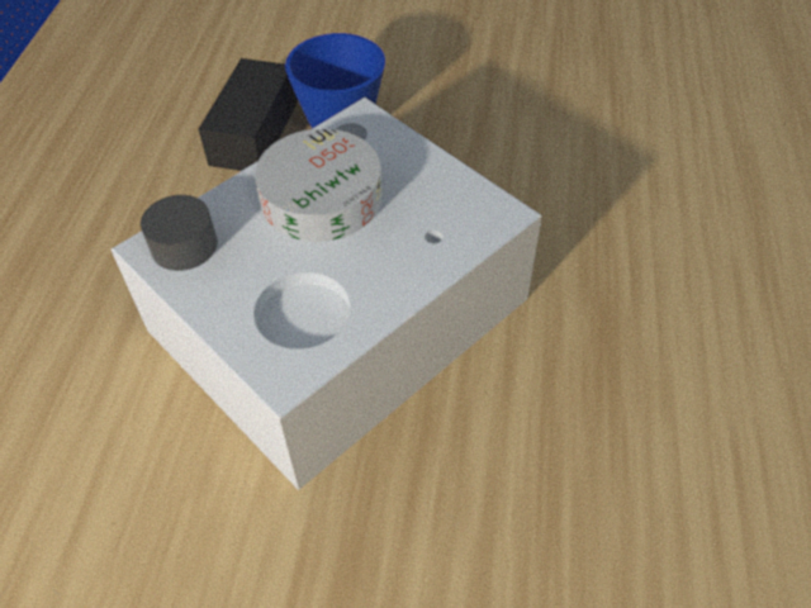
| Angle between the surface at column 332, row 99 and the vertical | 10° |
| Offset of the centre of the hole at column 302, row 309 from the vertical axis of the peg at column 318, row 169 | 6 cm |
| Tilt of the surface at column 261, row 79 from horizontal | 0° |
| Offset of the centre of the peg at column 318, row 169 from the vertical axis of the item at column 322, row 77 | 12 cm |
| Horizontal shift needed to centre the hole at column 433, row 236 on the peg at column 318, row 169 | 6 cm |
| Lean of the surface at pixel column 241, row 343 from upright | 90° |
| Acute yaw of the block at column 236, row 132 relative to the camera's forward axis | 14° |
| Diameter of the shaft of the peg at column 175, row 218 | 3 cm |
